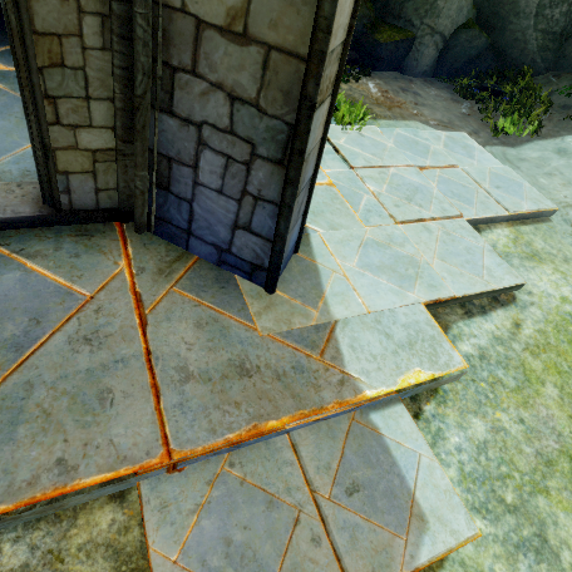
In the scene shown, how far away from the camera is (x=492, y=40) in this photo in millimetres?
9329

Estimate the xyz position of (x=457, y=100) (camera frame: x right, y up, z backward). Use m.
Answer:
(3.86, 4.22, -9.12)

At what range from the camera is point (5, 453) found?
7.80 ft

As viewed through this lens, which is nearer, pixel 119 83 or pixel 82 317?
pixel 119 83

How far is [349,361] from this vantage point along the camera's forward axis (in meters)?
3.50

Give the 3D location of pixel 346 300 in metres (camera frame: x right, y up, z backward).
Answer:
(0.58, -0.13, -3.95)

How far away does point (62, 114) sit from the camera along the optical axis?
112 inches

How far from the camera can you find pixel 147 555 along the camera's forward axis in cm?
247

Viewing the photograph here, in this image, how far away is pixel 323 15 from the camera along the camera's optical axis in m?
2.10

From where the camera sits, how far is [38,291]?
310 centimetres

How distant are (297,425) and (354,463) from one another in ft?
1.64

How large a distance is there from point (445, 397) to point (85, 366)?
3.07m

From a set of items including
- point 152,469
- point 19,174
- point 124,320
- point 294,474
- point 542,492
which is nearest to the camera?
point 152,469

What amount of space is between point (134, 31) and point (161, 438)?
2674 millimetres

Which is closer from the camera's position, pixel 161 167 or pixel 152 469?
pixel 152 469

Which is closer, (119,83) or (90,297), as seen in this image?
(119,83)

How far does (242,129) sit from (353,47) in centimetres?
805

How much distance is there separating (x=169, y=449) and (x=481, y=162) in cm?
684

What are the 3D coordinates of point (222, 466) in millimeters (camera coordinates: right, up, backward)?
(-447, -1233, -2829)

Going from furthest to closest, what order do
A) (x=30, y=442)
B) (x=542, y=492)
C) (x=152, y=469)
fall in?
(x=542, y=492)
(x=152, y=469)
(x=30, y=442)

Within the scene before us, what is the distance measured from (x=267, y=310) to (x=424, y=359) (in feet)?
4.87

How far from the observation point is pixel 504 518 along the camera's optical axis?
325cm

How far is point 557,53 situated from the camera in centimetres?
918
